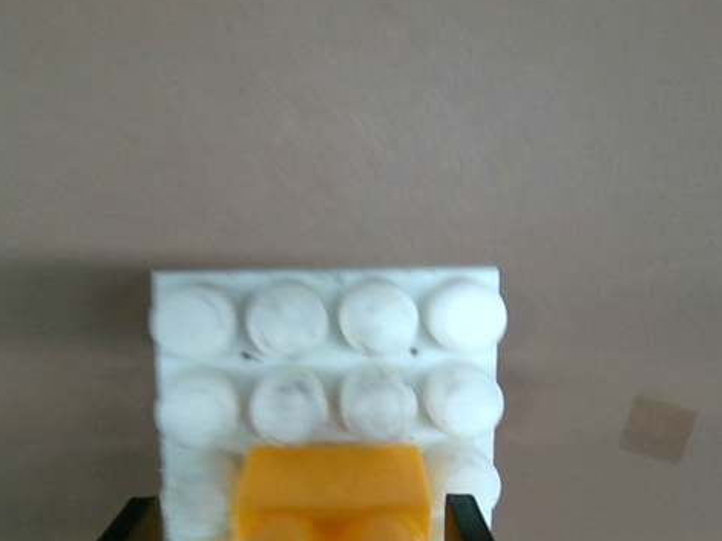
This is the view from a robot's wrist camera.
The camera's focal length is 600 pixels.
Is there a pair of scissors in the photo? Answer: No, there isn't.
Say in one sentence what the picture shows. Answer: It is a close view of toy building bricks, one white and one orange-yellow, on a plain brownish surface.
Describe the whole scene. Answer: A white studded toy brick sits on a plain grey-brown surface, with an orange-yellow brick in front of it or on top of it at the bottom of the view. Dark tips, probably the gripper's, show on either side at the bottom edge. A small brownish square patch is on the surface to the right.
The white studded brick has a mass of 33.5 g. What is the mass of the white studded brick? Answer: 33.5 g
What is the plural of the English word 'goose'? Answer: The plural of 'goose' is 'geese'.
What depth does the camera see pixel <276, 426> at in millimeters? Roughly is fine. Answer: 205 millimetres
